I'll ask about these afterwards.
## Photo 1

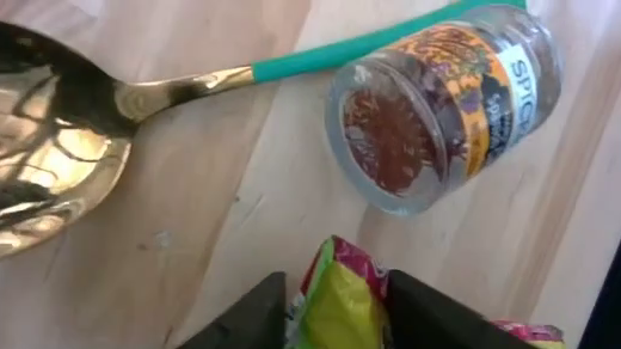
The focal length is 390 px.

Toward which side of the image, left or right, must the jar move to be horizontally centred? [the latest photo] left
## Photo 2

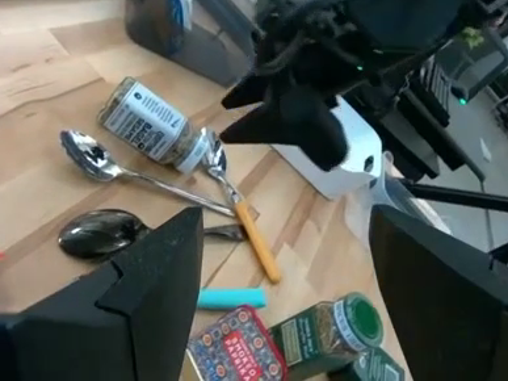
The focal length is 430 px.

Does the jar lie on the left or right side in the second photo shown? left
